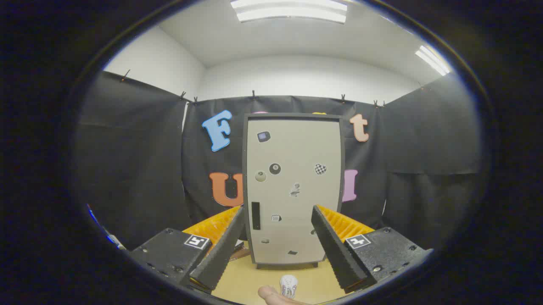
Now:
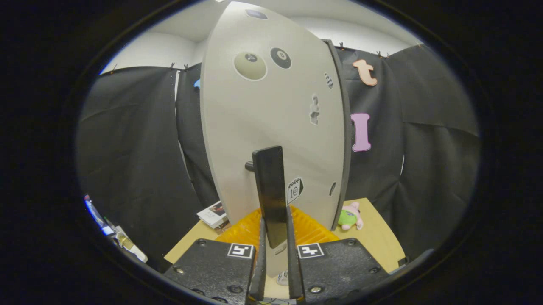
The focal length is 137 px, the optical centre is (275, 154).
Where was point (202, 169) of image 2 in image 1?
[202, 207]
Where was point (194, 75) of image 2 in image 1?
[203, 112]
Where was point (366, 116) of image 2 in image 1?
[355, 172]
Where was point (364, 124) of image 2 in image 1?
[352, 179]
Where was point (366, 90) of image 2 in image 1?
[358, 146]
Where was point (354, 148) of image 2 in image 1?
[342, 199]
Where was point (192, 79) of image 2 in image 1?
[200, 117]
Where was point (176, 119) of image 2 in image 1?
[180, 154]
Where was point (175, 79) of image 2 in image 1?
[184, 111]
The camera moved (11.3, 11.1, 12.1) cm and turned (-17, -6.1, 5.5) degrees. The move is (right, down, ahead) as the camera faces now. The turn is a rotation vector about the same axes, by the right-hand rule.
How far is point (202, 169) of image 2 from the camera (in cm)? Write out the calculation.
Same point in image 1: (202, 207)
Lens distortion: too large to triangulate
Depth ≈ 93.8 cm
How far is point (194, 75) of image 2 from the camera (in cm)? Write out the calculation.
Same point in image 1: (203, 112)
Lens distortion: too large to triangulate
Depth ≈ 78.0 cm
